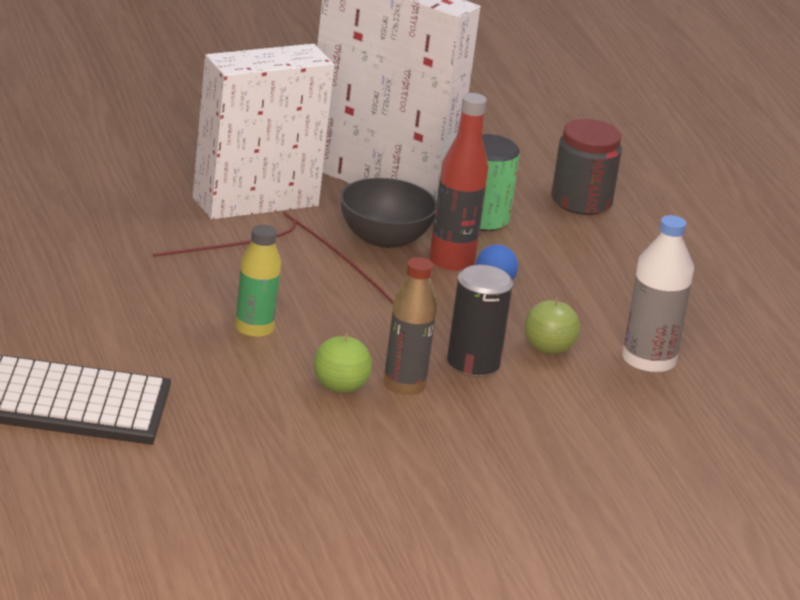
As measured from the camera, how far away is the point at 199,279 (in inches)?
143.30

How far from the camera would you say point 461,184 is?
3.674 meters

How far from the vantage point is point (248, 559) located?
10.241 feet

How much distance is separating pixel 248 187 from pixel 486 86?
22.69 inches

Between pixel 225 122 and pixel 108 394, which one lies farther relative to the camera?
pixel 225 122

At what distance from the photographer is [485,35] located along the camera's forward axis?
4388 millimetres

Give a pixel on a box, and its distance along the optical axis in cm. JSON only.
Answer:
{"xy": [395, 85], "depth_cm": 381.1}

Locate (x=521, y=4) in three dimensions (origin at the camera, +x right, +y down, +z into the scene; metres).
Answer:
(0.188, -0.457, 4.506)

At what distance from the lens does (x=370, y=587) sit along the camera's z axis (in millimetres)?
3102

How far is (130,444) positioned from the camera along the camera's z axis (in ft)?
10.802

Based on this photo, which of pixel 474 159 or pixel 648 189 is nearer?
pixel 474 159

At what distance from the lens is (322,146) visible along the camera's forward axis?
12.473 ft

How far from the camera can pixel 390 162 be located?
3862 millimetres

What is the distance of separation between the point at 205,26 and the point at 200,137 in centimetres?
56.1

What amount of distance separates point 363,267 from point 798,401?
22.89 inches

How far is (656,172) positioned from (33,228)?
0.894 metres

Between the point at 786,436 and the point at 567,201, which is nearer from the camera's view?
the point at 786,436

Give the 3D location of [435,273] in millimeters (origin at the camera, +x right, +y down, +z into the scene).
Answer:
(45, -34, 3722)
